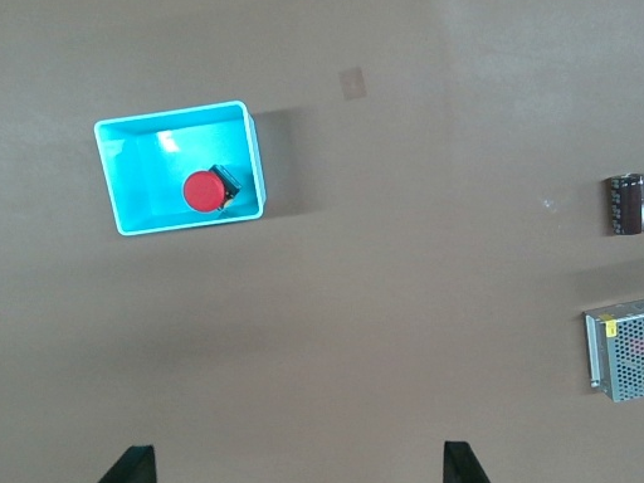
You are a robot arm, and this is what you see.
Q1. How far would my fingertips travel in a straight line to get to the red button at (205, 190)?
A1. About 34 cm straight-line.

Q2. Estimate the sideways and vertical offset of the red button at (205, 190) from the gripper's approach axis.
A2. The gripper should go 11 cm to the left and 11 cm up.

